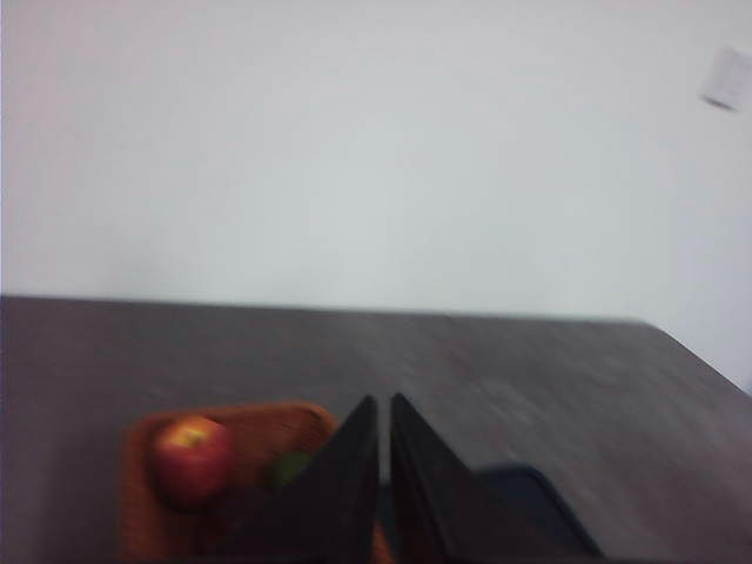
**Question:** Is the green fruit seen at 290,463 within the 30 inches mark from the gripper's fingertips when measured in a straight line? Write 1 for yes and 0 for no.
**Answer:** 1

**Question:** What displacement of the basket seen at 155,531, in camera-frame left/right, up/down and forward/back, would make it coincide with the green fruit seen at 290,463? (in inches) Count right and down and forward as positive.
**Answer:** 3.9, -1.4, 2.2

